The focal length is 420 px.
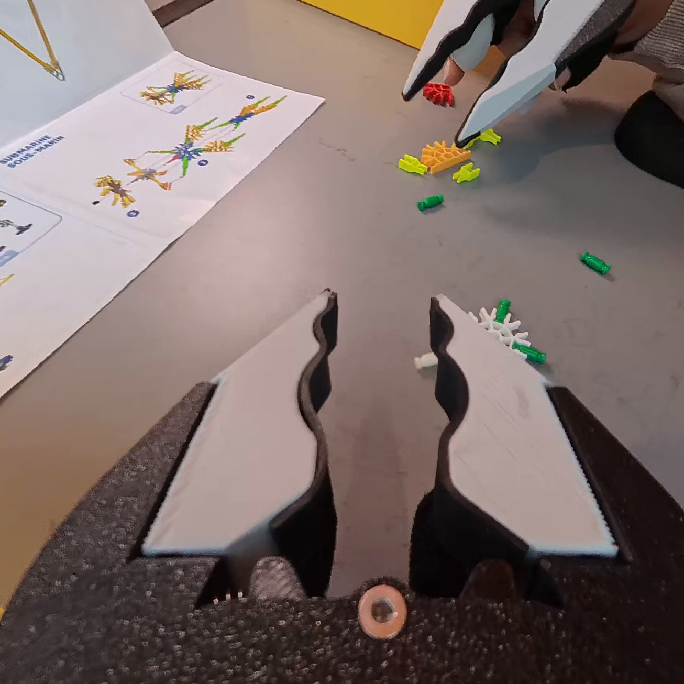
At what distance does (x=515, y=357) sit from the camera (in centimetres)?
10.0

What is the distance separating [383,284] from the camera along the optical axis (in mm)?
238

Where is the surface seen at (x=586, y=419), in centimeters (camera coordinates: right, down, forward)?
(5.1, 1.6, 8.1)

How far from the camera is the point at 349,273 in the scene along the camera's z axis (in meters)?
0.24

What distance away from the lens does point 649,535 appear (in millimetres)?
60

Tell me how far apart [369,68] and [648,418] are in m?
0.36

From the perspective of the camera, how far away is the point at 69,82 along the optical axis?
0.33m

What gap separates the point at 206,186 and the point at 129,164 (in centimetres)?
5.7

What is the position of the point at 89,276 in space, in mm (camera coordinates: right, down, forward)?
(-132, -35, 244)

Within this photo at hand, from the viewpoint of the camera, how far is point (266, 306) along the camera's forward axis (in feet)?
0.76

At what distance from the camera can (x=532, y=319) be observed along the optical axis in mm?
221

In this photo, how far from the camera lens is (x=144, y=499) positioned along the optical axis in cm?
7.4

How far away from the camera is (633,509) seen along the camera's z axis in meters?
0.06

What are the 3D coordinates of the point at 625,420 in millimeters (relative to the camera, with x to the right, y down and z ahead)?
(136, 38, 186)

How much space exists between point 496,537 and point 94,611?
5.7 cm
